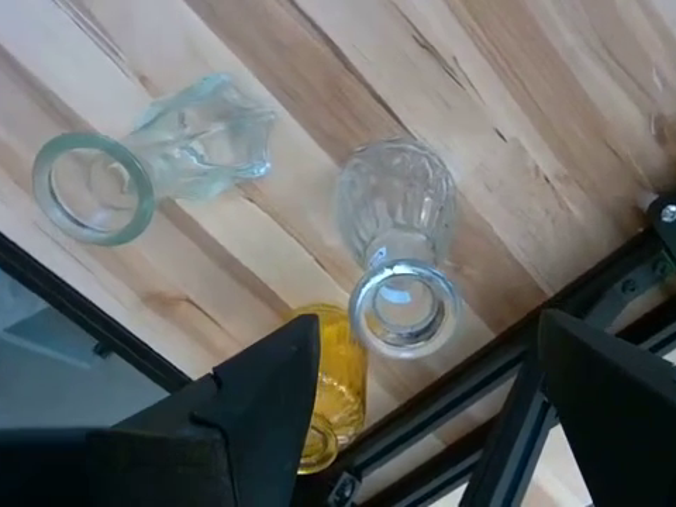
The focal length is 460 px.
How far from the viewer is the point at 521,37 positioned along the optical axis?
233 millimetres

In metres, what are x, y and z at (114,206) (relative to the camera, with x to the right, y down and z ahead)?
(-0.072, -0.015, 0.156)

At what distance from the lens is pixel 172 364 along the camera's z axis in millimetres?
336

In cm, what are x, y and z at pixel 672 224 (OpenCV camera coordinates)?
(19.0, -1.6, 23.8)

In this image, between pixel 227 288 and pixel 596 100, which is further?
pixel 227 288

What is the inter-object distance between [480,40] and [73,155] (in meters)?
0.20

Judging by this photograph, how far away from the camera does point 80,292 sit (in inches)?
12.46

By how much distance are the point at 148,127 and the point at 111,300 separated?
0.395 feet

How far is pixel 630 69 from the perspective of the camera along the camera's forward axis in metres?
0.23

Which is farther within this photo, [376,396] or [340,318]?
[376,396]

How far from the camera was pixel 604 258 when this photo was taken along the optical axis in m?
0.28

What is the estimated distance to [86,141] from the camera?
14.7cm

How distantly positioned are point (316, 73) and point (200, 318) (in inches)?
6.91

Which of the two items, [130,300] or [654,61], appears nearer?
[654,61]

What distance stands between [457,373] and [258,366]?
263 millimetres

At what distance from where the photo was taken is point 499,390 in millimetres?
313

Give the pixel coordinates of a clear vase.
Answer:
(400,247)

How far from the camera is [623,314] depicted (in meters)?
0.28
